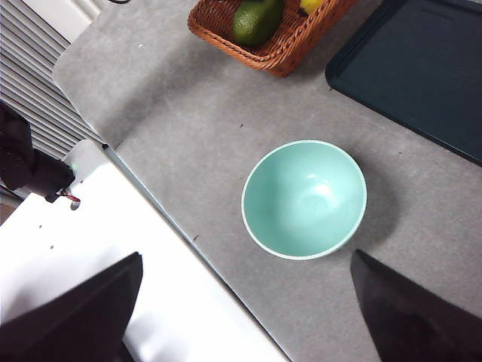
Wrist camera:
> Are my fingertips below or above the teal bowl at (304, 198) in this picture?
below
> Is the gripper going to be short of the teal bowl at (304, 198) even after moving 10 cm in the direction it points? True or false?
true
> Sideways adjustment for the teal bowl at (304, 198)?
right: 62 mm
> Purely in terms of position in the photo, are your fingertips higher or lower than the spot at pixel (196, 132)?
lower
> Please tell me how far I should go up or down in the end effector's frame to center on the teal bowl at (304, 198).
down: 81 mm
